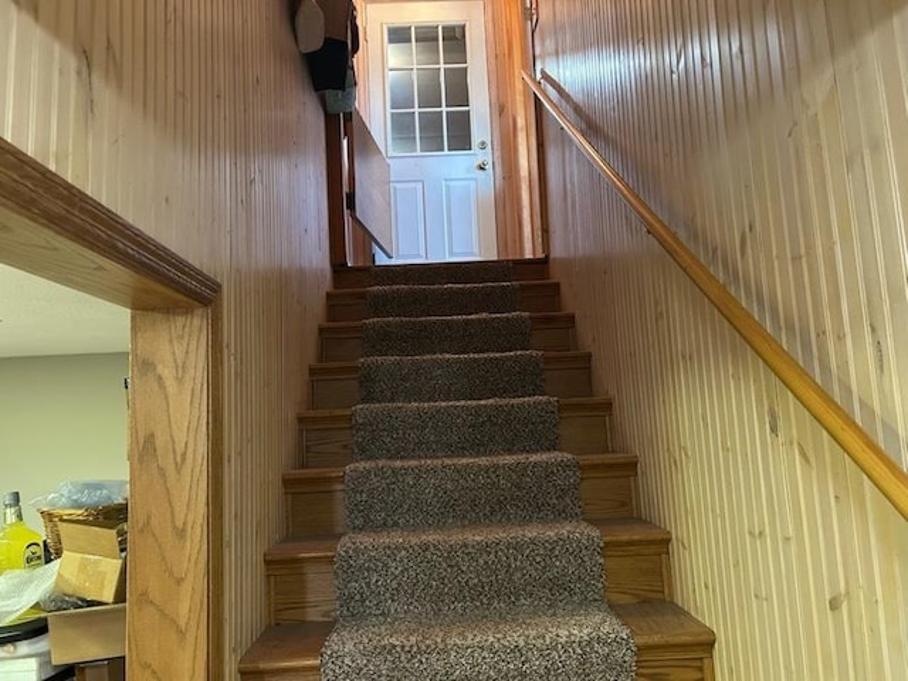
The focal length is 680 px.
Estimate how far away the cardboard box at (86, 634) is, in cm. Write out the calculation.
Endpoints: (48, 634), (126, 634)
Physical span ~ 20.1 cm
Span in pixels = 126 - 48 = 78 px
Depth = focal length * physical span / span in pixels = 680 * 20.1 / 78 = 175.2 cm
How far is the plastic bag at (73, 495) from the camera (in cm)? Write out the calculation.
Endpoints: (31, 502), (127, 497)
Physical span ~ 28.0 cm
Span in pixels = sqrt((127 - 31)**2 + (502 - 497)**2) = 96 px
Depth = focal length * physical span / span in pixels = 680 * 28.0 / 96 = 198.3 cm
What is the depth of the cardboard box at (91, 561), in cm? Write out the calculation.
Endpoints: (91, 524), (91, 601)
Physical span ~ 20.1 cm
Span in pixels = 601 - 524 = 77 px
Depth = focal length * physical span / span in pixels = 680 * 20.1 / 77 = 177.5 cm
